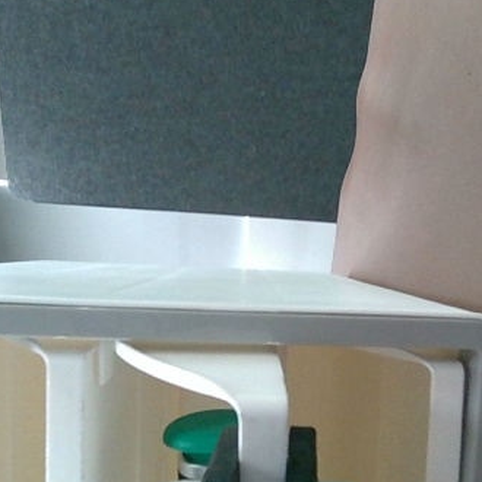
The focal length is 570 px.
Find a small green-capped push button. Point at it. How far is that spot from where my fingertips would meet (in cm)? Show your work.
Where the fingertips would meet: pixel (267, 480), depth ≈ 16.4 cm
Small green-capped push button: pixel (192, 434), depth ≈ 23.5 cm
Forward = object depth - fingertip depth = 23.5 - 16.4 = 7.1 cm
Right of the fingertips ≈ -3.6 cm
Down from the fingertips ≈ 0.8 cm
Straight-line distance = sqrt(forward^2 + right^2 + down^2) = sqrt(7.1^2 + (-3.6)^2 + 0.8^2) = 8.0 cm
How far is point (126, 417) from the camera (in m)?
0.231
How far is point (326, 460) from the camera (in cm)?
25.7
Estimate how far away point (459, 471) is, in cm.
20.7
